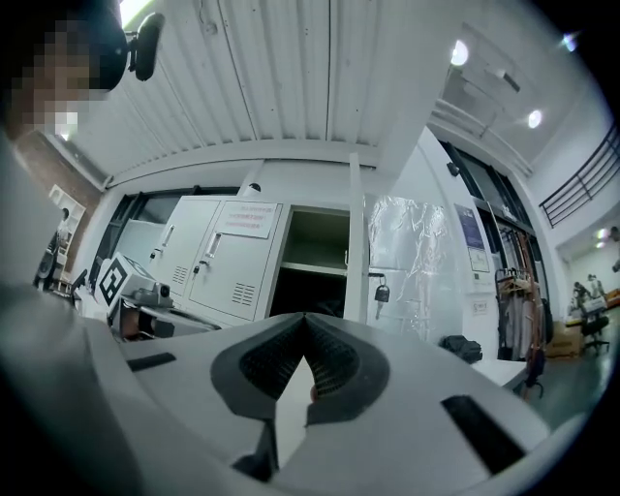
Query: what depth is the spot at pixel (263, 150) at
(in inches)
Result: 49.6
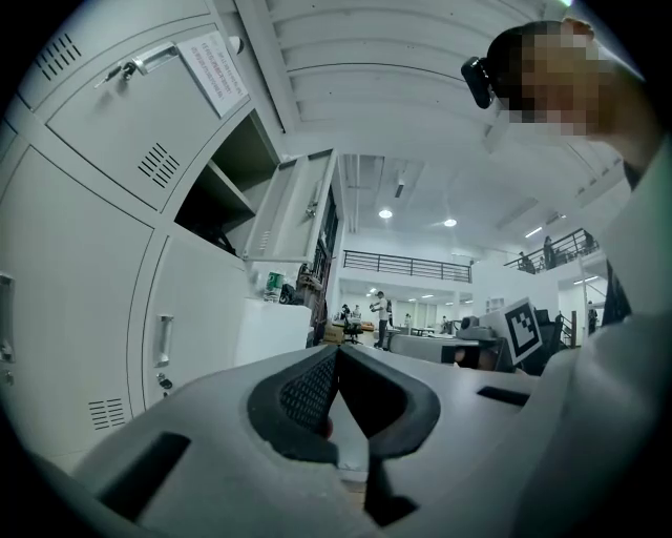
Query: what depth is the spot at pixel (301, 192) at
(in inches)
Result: 18.2
